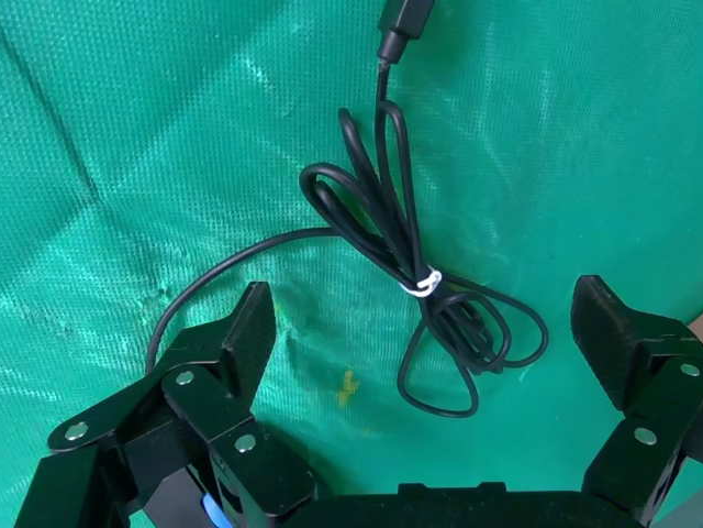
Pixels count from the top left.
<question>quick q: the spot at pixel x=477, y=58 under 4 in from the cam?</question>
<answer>No</answer>
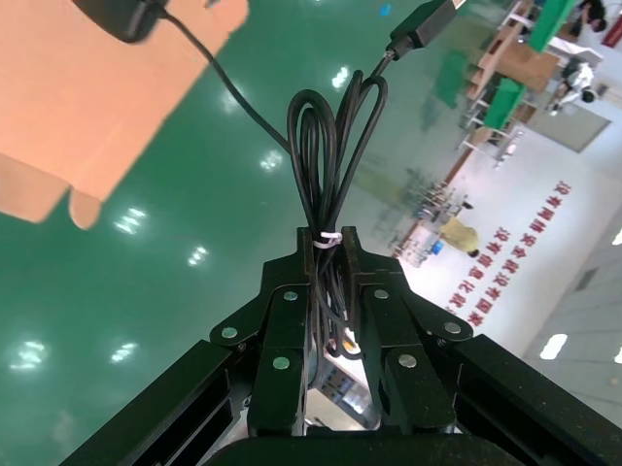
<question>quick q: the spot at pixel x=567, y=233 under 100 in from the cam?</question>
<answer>No</answer>
